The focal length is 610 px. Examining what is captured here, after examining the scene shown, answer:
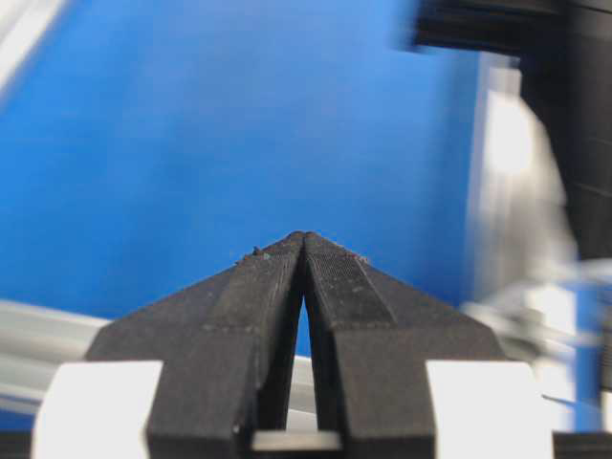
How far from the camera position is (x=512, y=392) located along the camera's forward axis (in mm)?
64

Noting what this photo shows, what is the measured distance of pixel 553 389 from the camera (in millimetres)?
202

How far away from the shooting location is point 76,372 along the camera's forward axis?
0.068m

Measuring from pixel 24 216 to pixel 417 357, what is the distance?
23.6 cm

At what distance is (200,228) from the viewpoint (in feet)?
0.870

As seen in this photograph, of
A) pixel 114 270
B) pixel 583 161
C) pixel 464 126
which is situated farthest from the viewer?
pixel 464 126

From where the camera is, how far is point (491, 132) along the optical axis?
0.302m

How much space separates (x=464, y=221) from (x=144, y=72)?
178mm

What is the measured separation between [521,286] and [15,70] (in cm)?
25.9

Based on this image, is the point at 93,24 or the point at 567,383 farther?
the point at 93,24

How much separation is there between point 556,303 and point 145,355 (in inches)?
7.23

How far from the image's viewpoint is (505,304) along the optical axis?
8.41 inches

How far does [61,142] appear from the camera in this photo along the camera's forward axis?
0.946ft

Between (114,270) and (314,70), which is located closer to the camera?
(114,270)

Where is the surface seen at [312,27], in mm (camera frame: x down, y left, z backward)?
(-111, -9, -339)

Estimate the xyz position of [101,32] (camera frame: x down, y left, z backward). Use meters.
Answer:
(-0.105, 0.105, -0.330)

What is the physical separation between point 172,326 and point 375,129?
237 mm

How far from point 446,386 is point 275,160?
8.98 inches

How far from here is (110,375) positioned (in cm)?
6.7

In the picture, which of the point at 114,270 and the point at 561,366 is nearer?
the point at 561,366

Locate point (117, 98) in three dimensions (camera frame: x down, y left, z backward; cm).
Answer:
(-6.3, 8.9, -30.5)

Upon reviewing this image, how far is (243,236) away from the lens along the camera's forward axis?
26.4 centimetres

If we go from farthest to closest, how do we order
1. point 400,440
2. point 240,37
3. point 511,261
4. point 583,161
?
point 240,37
point 511,261
point 583,161
point 400,440
